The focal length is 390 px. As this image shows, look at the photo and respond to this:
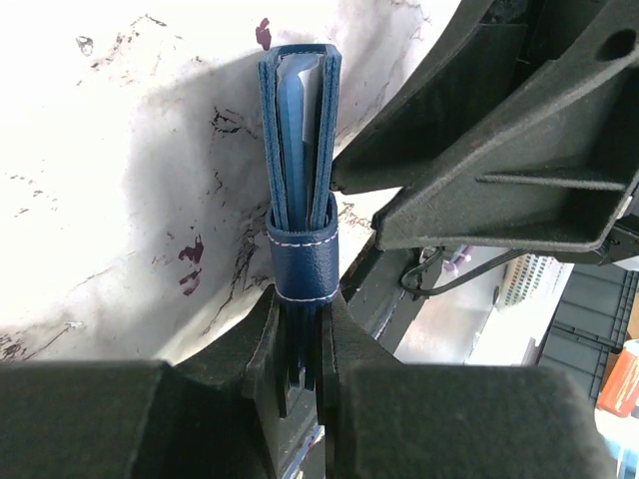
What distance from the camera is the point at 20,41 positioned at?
0.269 feet

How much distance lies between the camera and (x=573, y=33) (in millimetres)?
136

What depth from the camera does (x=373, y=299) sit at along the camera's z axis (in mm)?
288

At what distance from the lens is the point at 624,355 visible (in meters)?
2.095

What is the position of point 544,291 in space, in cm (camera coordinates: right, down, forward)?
(44.7, 9.6, 78.3)

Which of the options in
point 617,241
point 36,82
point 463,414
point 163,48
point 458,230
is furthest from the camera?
point 617,241

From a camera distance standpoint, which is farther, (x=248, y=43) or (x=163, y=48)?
(x=248, y=43)

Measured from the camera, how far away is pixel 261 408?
6.8 cm

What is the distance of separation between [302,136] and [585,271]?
2.774 m

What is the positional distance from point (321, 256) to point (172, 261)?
0.059 m

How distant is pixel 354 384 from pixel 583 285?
2776 millimetres

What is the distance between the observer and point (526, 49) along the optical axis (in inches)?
6.00

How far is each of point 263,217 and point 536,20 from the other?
0.429 feet

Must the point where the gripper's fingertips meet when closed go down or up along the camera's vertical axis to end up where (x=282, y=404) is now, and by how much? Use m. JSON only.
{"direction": "down", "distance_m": 0.024}

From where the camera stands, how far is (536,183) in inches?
4.74

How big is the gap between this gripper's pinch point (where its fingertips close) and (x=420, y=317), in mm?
284

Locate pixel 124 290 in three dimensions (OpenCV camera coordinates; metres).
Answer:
(-0.061, 0.014, 0.119)

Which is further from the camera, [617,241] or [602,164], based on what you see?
[617,241]

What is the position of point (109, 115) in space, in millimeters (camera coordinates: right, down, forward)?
(-55, -33, 101)

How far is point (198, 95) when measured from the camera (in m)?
0.120

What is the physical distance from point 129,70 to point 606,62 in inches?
4.88

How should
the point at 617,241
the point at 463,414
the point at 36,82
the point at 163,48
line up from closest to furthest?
the point at 463,414, the point at 36,82, the point at 163,48, the point at 617,241

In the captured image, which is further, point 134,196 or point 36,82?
point 134,196

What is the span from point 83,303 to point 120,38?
0.072 meters

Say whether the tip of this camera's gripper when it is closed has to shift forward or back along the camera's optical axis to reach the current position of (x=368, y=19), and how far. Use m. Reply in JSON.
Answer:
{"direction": "forward", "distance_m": 0.031}

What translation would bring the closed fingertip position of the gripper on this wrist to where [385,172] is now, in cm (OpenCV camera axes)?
(3.2, -4.8, 1.0)

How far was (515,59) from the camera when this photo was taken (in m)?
0.154
